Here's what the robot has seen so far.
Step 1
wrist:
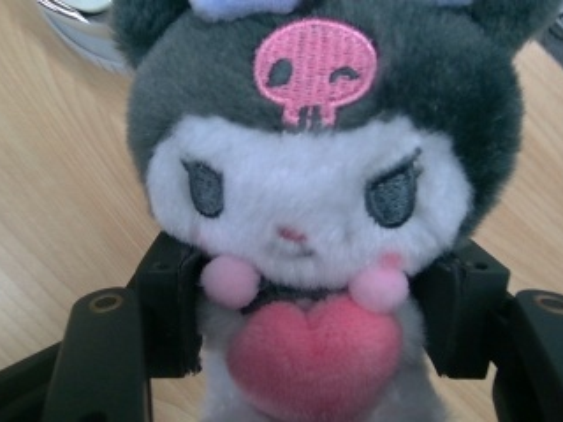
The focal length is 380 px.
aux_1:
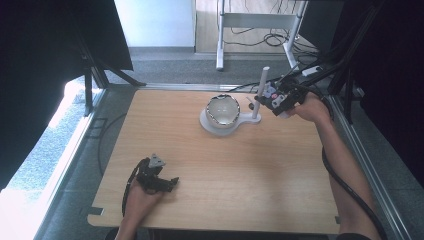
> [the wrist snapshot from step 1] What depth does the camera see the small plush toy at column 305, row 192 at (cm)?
About 6.6cm from the camera.
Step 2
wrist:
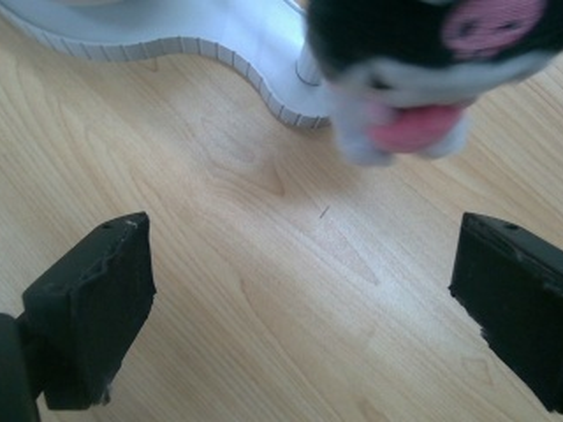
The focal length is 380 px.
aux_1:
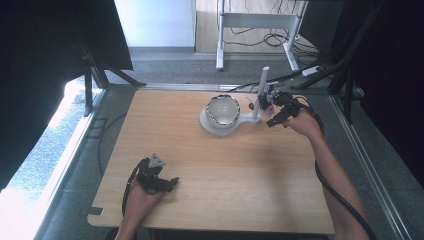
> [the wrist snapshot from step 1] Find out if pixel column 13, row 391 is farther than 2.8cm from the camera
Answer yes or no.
Yes.
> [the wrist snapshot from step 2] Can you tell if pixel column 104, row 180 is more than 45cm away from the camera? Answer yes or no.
No.
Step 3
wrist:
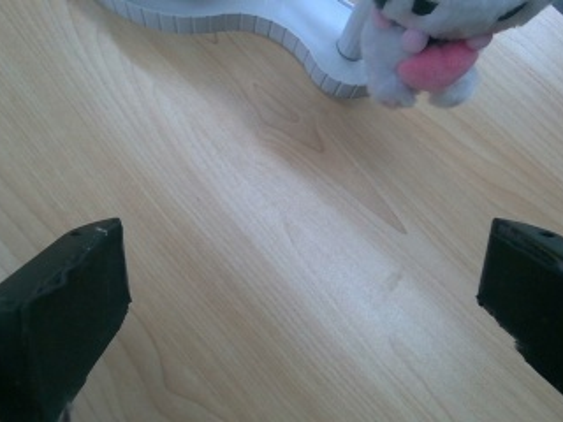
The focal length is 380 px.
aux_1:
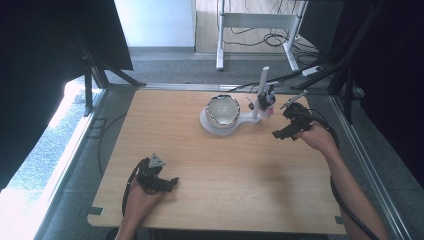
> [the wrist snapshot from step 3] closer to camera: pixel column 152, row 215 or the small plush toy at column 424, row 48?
I'd say the small plush toy at column 424, row 48.
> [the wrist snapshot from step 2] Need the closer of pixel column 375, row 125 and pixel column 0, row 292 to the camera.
Pixel column 375, row 125 is the nearer one.
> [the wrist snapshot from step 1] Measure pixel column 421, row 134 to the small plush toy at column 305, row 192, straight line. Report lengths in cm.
Just about 2.2cm.
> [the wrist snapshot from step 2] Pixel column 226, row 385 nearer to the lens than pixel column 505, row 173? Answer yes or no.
Yes.
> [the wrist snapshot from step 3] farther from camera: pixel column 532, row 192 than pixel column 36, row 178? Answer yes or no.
Yes.
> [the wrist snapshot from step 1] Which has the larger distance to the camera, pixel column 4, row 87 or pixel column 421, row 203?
Pixel column 4, row 87 is deeper.
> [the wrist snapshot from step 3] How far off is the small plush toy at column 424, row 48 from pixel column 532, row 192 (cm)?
roughly 15.2cm
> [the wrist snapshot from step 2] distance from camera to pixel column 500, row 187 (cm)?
It's about 23.1cm away.
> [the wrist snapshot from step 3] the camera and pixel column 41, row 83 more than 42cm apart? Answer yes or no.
No.
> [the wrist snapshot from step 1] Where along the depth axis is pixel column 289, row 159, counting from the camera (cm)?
Around 6.5cm.
